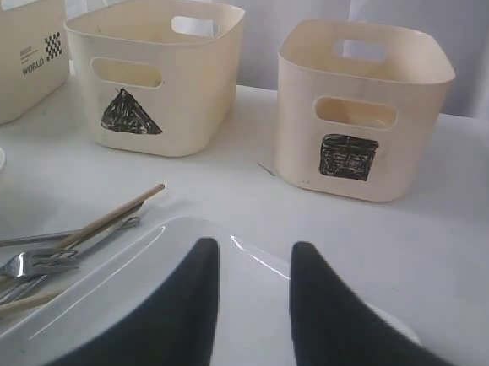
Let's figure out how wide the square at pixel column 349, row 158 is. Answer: 5.1 cm or so.
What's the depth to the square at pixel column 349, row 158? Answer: Around 40.1 cm.
